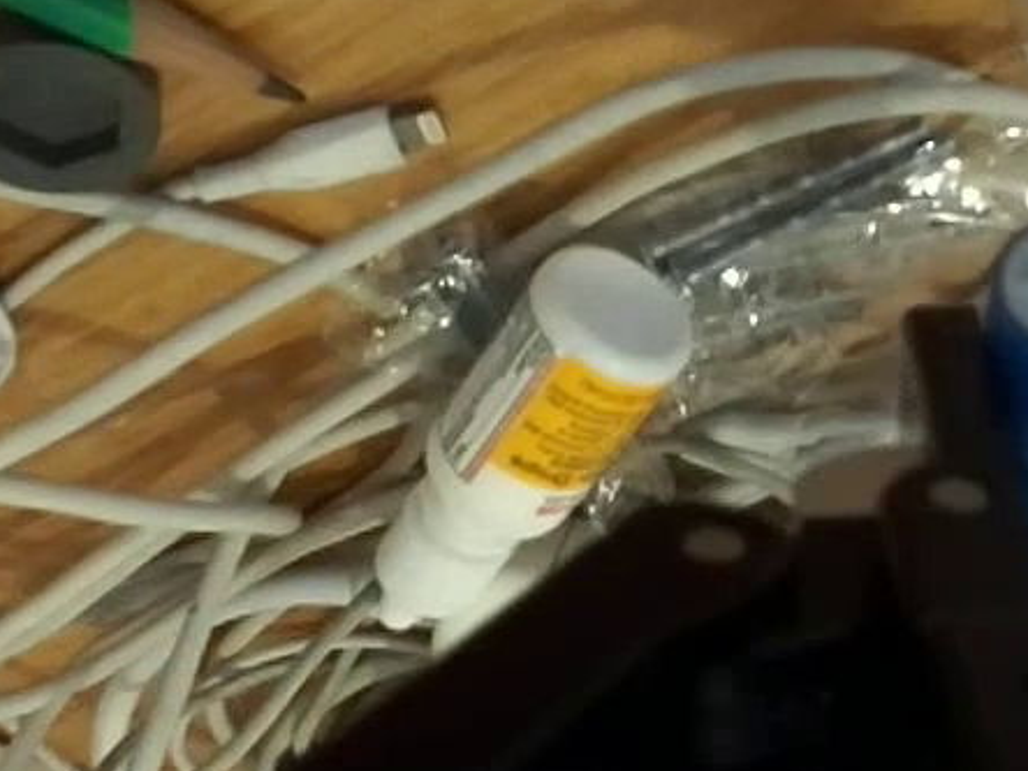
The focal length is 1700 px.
Q1. Looking at this photo, what's the depth of the white bottle?
A1. Around 244 mm.

Q2. narrower than 59 mm, the white bottle? Reply YES or NO.
A2. YES.

